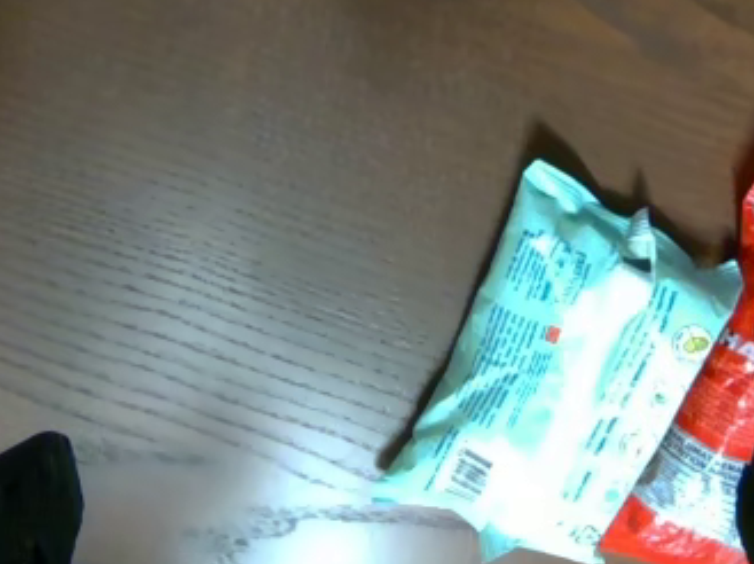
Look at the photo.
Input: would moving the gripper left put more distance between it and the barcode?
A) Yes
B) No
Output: A
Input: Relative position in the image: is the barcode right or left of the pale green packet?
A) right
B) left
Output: B
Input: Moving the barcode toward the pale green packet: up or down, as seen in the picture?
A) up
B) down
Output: A
